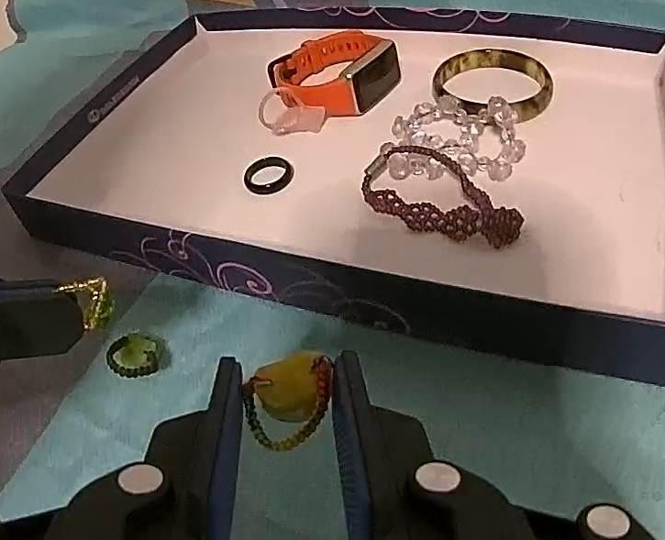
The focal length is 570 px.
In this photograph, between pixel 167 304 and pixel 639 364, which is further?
pixel 167 304

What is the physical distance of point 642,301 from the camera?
17.5cm

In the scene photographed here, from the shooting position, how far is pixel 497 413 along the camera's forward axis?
0.531 feet

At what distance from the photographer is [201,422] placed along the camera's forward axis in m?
0.097

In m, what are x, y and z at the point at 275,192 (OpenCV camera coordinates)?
(-0.025, -0.034, 0.245)

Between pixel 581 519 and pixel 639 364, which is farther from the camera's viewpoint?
pixel 639 364

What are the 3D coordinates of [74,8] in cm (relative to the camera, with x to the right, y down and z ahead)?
(-25.6, -26.2, 47.7)

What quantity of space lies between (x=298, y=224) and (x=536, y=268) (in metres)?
0.096

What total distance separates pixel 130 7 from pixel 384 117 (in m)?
0.324

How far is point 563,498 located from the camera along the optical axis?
140 mm

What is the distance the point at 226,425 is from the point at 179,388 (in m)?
0.099

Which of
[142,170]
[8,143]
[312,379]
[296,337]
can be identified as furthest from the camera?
[8,143]

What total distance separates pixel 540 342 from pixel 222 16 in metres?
0.290

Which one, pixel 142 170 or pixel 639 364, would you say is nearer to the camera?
pixel 639 364

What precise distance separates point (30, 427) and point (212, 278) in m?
0.092

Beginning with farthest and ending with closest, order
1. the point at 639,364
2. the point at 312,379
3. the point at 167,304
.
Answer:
the point at 167,304 → the point at 639,364 → the point at 312,379

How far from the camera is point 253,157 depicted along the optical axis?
26.5 centimetres

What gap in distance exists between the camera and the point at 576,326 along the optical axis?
148mm

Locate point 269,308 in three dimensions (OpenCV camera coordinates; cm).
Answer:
(-2.3, 1.4, 20.5)

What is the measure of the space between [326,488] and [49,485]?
9.6 cm

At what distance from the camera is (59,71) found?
0.401 m

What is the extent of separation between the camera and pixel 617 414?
0.152m

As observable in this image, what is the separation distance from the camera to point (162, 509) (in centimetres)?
7.6
